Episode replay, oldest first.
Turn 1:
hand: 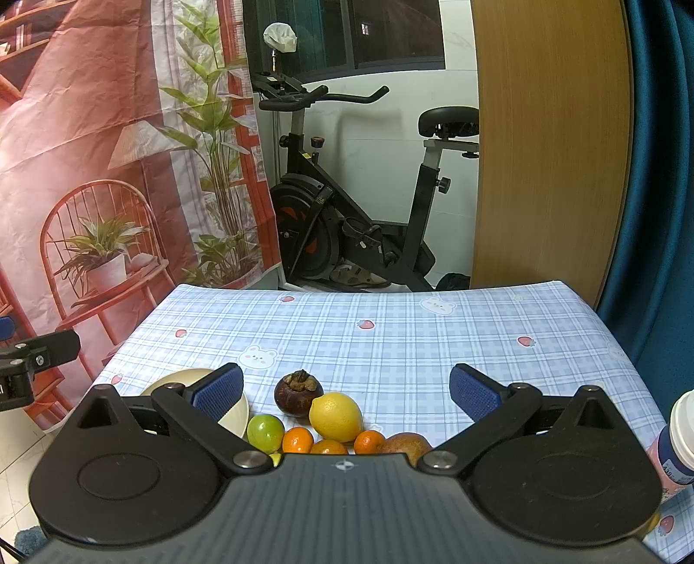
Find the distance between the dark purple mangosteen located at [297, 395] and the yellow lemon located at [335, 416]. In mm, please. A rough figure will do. 57
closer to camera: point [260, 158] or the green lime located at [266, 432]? green lime located at [266, 432]
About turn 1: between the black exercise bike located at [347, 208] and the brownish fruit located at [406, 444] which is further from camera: black exercise bike
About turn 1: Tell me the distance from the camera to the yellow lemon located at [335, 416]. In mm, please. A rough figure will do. 335
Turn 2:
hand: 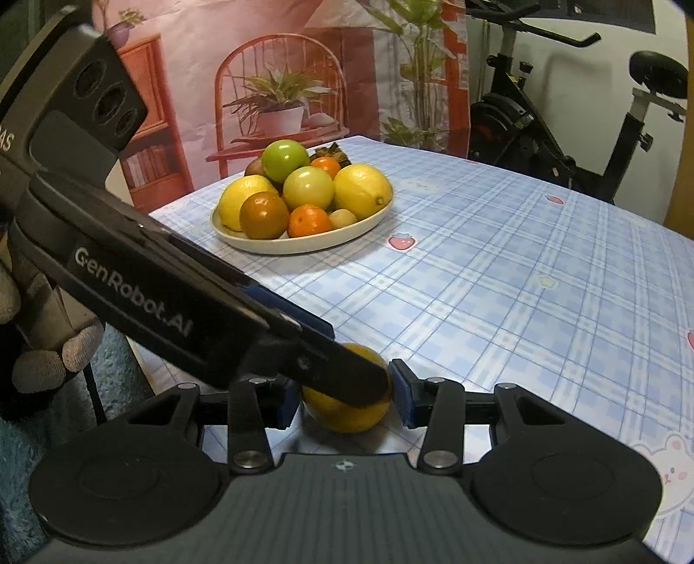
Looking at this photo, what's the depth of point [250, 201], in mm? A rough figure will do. 256
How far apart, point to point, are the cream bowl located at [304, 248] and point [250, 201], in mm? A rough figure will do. 61
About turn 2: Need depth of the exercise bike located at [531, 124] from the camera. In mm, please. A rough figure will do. 918
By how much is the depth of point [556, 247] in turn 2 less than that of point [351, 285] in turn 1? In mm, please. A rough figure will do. 1264
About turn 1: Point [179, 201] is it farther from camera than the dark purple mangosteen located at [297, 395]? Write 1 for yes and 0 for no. 1
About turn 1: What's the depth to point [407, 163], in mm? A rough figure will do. 1277
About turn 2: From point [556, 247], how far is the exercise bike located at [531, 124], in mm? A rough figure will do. 970
